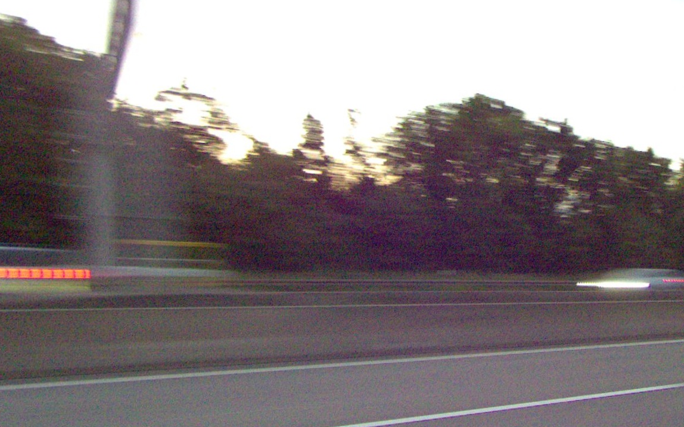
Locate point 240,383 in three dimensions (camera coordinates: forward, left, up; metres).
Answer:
(7.70, 1.30, -2.12)

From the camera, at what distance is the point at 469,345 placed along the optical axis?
35.2ft

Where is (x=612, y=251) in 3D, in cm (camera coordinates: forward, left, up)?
(4845, -2358, -300)

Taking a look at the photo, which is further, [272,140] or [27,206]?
[272,140]

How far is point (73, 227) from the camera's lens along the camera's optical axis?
35.5 metres

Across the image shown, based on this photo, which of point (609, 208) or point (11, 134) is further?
point (609, 208)

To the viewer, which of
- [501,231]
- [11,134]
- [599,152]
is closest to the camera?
[11,134]

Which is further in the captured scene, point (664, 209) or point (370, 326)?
point (664, 209)

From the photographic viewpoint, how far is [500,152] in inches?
1776

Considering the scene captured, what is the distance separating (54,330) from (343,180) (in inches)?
1552

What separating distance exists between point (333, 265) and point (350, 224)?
397 cm

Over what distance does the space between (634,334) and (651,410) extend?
7492 mm

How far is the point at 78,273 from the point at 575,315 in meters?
16.0

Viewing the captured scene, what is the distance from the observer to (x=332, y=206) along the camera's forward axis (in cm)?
4295

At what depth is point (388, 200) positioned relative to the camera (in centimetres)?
4017

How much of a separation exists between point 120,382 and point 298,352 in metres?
2.75

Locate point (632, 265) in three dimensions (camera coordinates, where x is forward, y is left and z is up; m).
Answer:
(47.83, -25.18, -4.19)

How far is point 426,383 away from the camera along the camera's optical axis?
7.54 meters

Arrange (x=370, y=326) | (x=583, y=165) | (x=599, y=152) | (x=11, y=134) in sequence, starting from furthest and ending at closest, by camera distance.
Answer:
(x=599, y=152), (x=583, y=165), (x=11, y=134), (x=370, y=326)

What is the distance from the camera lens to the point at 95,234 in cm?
3014

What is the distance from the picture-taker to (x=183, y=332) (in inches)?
356

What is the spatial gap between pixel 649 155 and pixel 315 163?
107ft

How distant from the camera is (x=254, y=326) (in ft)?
31.0
